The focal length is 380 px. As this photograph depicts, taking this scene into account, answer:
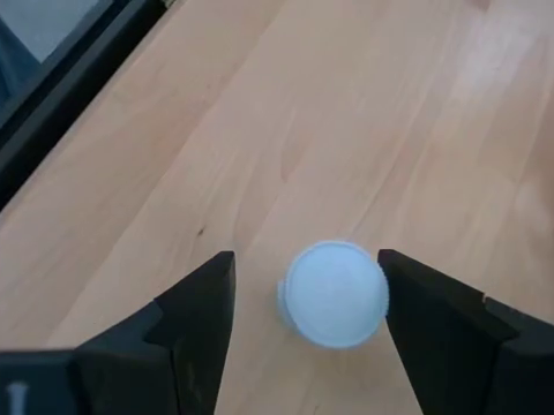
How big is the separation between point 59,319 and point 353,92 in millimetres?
161

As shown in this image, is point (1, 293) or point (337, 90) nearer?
point (1, 293)

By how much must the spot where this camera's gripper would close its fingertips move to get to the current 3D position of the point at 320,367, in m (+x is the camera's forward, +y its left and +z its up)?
(0.034, -0.006, -0.043)

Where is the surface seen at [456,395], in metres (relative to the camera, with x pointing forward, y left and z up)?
(0.070, -0.034, -0.036)

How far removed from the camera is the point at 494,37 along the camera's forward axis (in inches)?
7.69

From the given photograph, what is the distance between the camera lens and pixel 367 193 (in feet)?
0.542

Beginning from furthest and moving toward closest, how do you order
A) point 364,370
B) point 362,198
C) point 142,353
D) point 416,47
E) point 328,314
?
point 416,47 > point 362,198 > point 364,370 > point 328,314 > point 142,353

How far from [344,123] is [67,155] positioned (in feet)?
0.412

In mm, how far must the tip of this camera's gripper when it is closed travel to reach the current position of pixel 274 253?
47

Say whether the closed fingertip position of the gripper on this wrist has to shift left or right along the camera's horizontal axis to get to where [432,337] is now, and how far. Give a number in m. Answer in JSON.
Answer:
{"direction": "right", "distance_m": 0.022}

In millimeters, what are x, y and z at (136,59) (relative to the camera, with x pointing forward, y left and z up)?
(180, 68, 72)

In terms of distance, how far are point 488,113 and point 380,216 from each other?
0.079 metres

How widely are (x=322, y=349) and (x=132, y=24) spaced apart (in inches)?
6.94

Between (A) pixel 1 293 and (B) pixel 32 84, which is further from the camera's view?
(B) pixel 32 84

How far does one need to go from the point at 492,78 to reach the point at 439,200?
7.5cm

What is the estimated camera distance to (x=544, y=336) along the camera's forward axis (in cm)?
6.0

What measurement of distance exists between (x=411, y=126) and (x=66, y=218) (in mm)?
159

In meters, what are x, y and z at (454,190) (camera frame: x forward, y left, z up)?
(0.168, -0.080, 0.008)

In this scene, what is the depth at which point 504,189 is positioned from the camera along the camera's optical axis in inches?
6.69

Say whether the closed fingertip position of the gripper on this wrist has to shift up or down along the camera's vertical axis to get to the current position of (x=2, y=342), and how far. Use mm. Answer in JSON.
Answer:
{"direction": "down", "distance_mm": 33}

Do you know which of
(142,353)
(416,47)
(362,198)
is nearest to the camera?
(142,353)

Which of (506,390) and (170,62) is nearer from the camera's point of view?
(506,390)

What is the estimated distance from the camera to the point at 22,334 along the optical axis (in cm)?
14.1

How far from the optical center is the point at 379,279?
0.305 feet

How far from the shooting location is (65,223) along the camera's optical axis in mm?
155

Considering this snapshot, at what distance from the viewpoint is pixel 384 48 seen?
18.9 centimetres

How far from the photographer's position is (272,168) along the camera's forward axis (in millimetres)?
166
